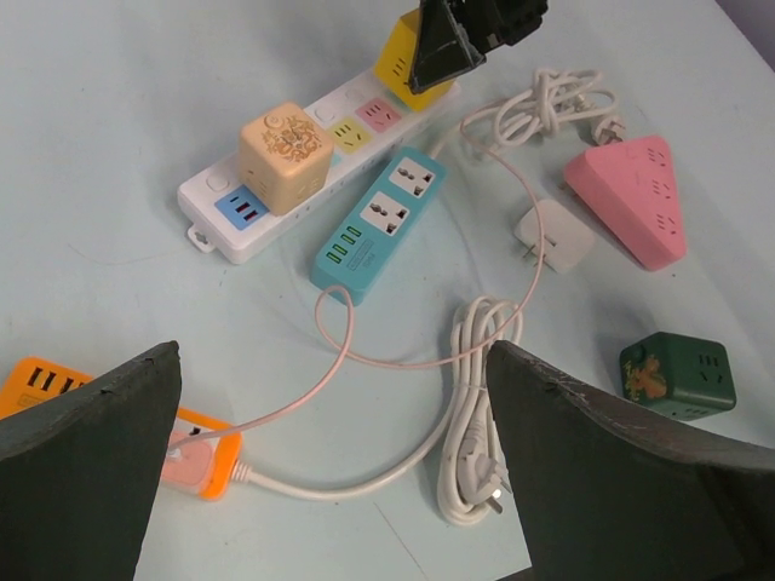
Query: Is pulling the teal USB adapter to the right in the photo a way to move it away from the white plug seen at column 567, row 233? Format: JSON
Result: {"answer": "no"}
Query: Which direction, right or left, should a viewer glance to move from the white plug over to the yellow socket cube seen at column 392, row 65 in this picture? Format: JSON
Result: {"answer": "left"}
